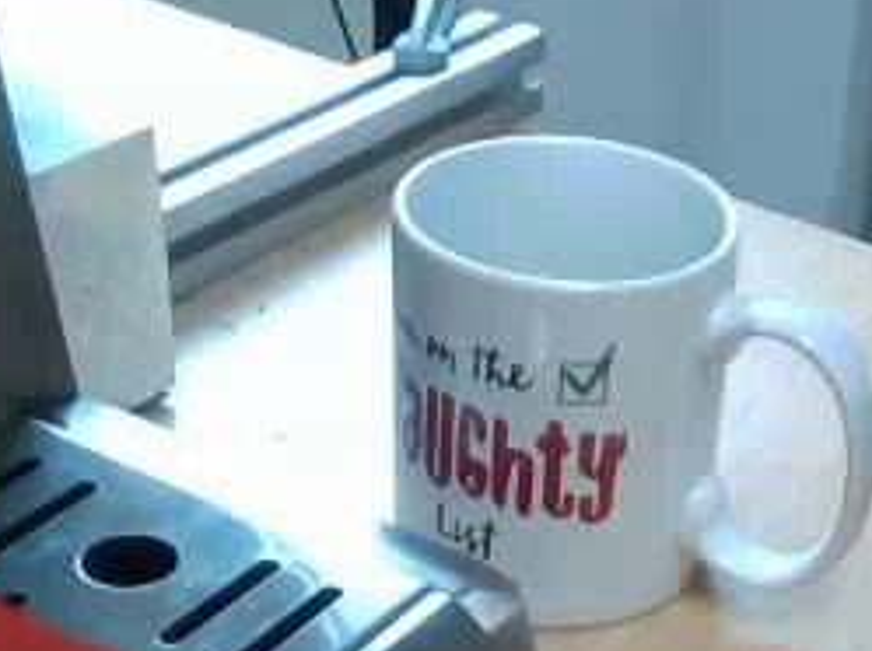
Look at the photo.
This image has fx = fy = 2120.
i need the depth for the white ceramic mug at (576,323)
467 mm.
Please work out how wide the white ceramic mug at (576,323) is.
109 mm.
